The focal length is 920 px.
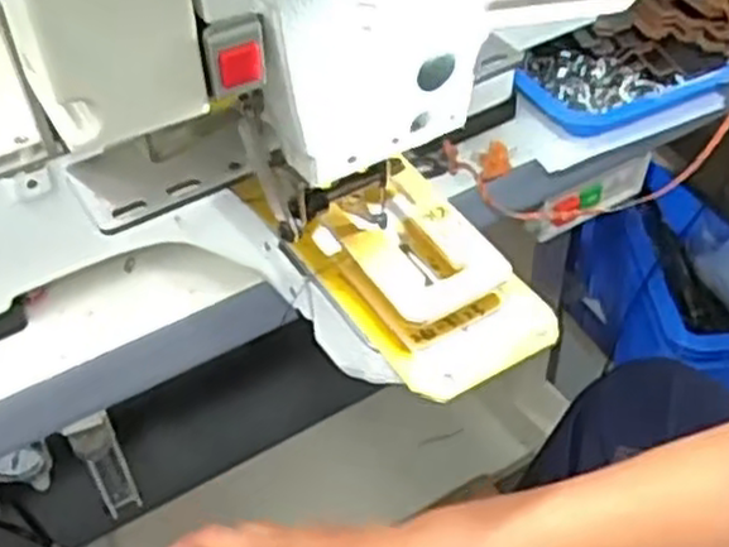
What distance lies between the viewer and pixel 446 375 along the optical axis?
0.357m

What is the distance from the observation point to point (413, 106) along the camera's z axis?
0.318m

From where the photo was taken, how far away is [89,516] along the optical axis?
1074mm

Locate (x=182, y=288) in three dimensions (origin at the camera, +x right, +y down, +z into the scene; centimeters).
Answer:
(-11.4, 1.0, 57.4)

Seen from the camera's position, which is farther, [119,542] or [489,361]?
[119,542]

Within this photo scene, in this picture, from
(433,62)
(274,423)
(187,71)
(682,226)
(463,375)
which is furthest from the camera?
(274,423)

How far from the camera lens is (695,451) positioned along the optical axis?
39.1 centimetres

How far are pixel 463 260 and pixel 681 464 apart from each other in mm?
128

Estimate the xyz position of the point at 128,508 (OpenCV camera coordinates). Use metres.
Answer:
(-0.280, 0.278, 1.074)

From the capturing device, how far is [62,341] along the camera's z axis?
0.552 m

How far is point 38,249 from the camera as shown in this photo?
0.526m

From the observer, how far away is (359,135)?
0.313 meters

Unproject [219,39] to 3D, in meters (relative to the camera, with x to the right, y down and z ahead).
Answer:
(-0.041, -0.065, 0.258)

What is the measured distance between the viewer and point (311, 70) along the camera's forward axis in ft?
0.928

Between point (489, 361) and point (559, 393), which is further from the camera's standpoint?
point (559, 393)

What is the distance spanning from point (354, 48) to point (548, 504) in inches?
8.89

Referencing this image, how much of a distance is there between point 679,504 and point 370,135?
0.650 feet

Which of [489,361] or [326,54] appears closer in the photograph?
[326,54]

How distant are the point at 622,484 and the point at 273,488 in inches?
32.64

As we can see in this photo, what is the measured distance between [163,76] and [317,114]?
0.182 ft

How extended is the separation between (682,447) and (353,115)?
212mm

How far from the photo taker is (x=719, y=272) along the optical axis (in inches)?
41.86

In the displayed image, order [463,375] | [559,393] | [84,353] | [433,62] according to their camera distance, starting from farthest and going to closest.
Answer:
[559,393] → [84,353] → [463,375] → [433,62]
